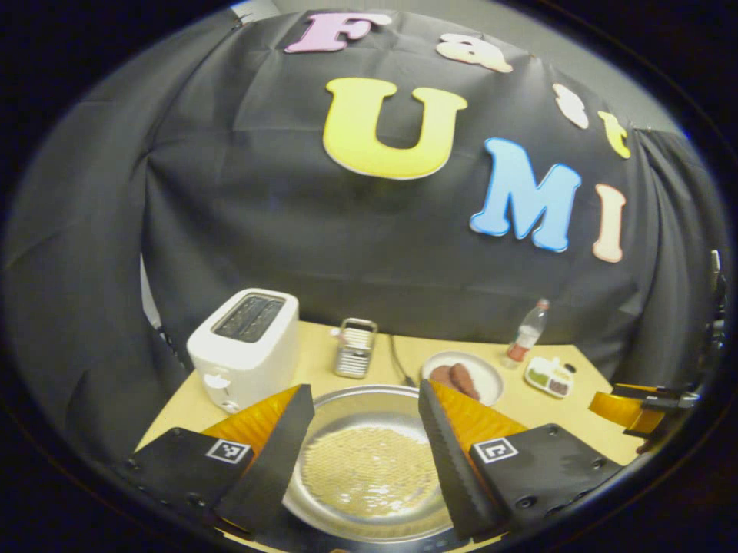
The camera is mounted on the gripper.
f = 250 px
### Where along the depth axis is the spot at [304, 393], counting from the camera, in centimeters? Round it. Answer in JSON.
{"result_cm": 13}

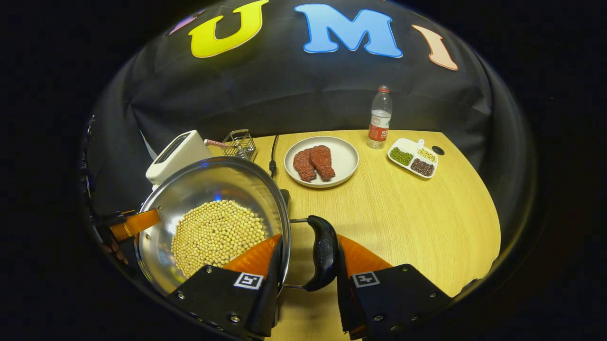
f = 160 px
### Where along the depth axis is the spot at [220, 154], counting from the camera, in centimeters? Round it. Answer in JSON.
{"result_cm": 54}

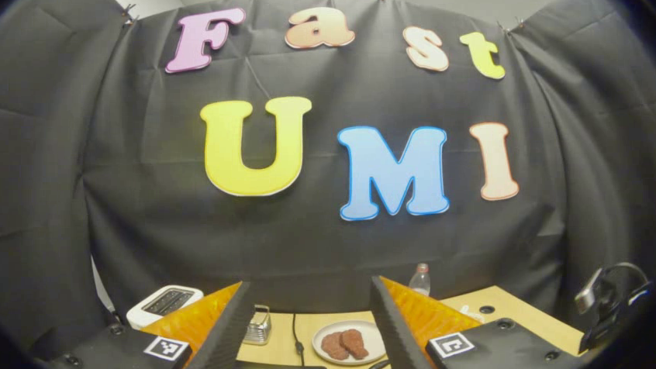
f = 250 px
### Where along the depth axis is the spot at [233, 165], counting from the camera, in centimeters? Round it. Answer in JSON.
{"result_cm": 72}

